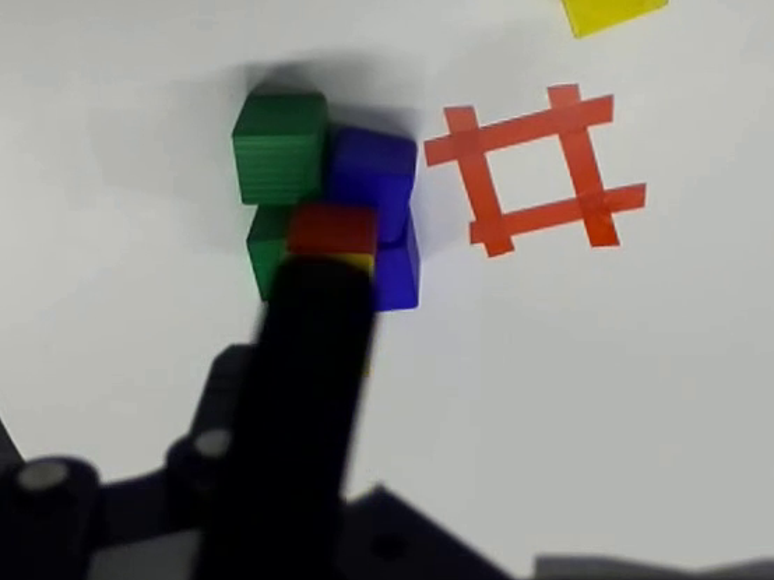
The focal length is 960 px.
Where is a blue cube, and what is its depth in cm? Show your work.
Location: (369, 180)
Edge pixels: (327, 178), (411, 191)
Apparent size = √((411 - 327)² + (191 - 178)²) = 85 px
Physical size ≈ 5.0 cm
Distance = focal length × physical size / apparent size = 960 × 5.0 / 85 = 56.5 cm
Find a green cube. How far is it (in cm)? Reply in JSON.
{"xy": [270, 227], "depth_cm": 59.8}
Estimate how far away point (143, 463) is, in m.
0.786
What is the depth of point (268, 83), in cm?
58.6
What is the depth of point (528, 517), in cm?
78.6
